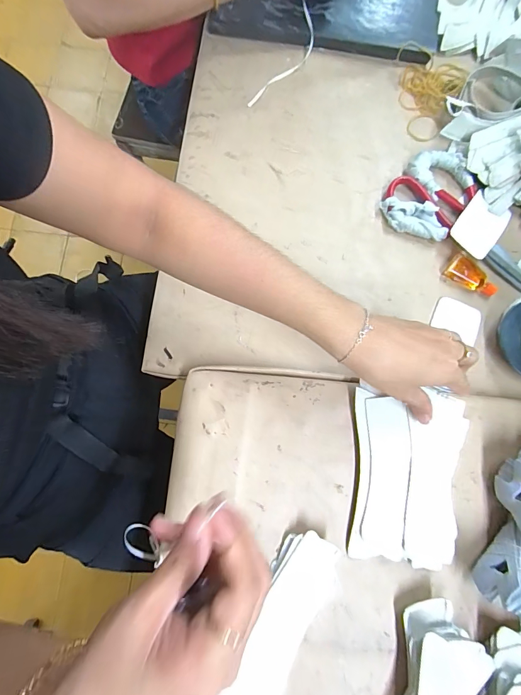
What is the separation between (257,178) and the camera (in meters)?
0.457

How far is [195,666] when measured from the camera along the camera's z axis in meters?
0.156

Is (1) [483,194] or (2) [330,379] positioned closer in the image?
(2) [330,379]

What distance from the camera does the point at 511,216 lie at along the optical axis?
45.0cm

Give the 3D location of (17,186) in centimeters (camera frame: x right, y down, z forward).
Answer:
(-15.7, -10.4, 22.9)

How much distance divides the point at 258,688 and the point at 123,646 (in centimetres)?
23.2

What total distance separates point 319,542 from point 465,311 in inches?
12.21

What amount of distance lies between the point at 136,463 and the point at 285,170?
41.2 centimetres

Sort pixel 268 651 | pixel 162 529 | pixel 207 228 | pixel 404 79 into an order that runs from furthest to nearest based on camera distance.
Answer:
pixel 404 79 > pixel 268 651 > pixel 207 228 > pixel 162 529

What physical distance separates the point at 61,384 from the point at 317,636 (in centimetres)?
33.9

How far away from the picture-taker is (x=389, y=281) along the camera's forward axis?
1.423ft

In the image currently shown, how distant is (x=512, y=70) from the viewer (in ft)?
1.479

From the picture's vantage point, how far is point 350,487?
1.171 ft

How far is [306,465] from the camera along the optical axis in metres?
0.360

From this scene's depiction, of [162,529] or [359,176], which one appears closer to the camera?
[162,529]

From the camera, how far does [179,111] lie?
1.985ft

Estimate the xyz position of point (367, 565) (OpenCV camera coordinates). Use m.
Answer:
(0.103, 0.210, 0.342)

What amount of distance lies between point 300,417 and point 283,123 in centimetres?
38.3

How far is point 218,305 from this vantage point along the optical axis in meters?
0.425

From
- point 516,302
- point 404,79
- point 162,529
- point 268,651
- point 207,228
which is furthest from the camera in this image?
point 404,79

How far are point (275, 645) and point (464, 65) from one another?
74.0cm

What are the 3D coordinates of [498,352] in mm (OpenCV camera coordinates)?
(279, 6, 416)

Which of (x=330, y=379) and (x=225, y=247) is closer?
(x=225, y=247)
